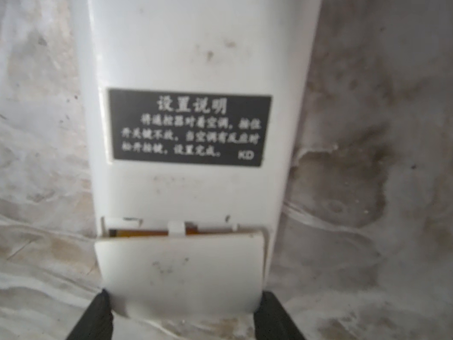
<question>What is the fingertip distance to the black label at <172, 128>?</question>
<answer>Approx. 2.4in</answer>
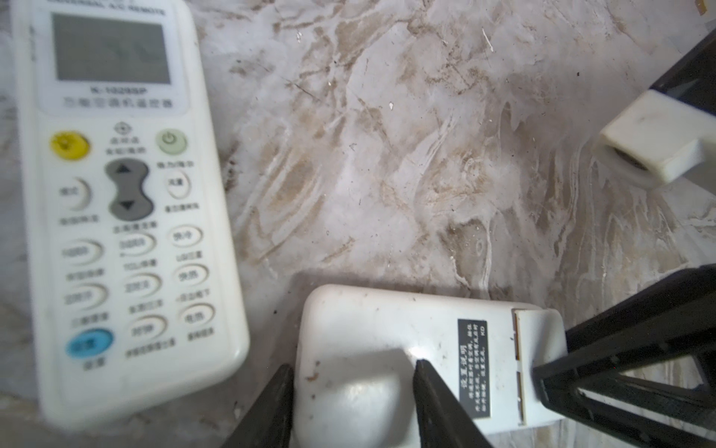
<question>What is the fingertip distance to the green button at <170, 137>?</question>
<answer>Approx. 3.9in</answer>
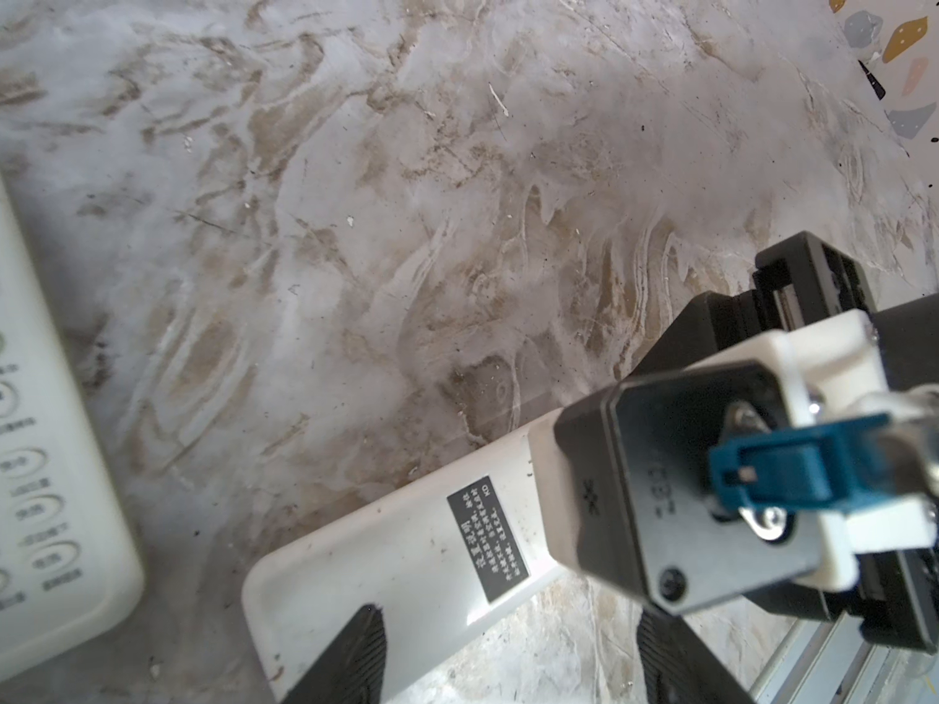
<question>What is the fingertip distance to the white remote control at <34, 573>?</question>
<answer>Approx. 4.4in</answer>
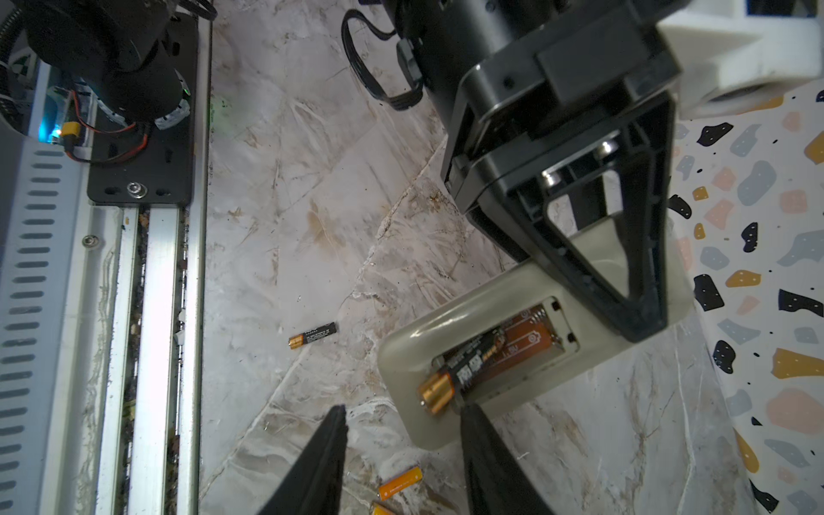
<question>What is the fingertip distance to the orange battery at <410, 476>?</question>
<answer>Approx. 9.0in</answer>
